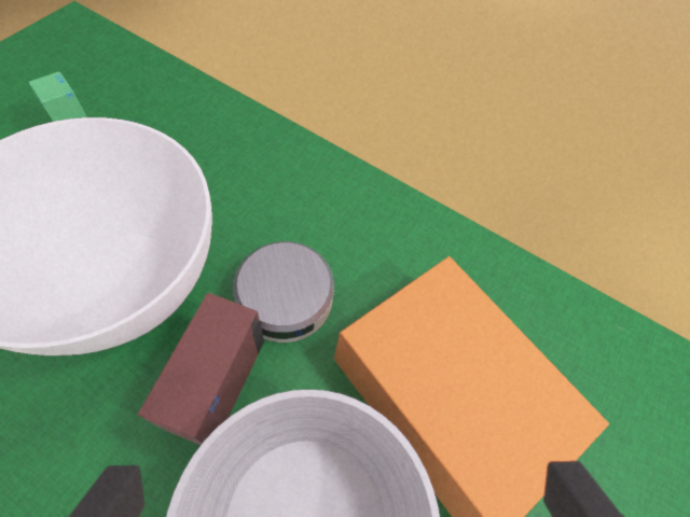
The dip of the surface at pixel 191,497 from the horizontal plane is 85 degrees.
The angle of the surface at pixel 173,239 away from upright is 37 degrees.
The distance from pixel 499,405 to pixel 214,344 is 7.9 inches.
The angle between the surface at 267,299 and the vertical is 90 degrees.
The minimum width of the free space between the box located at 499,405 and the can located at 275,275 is 1.1 inches.
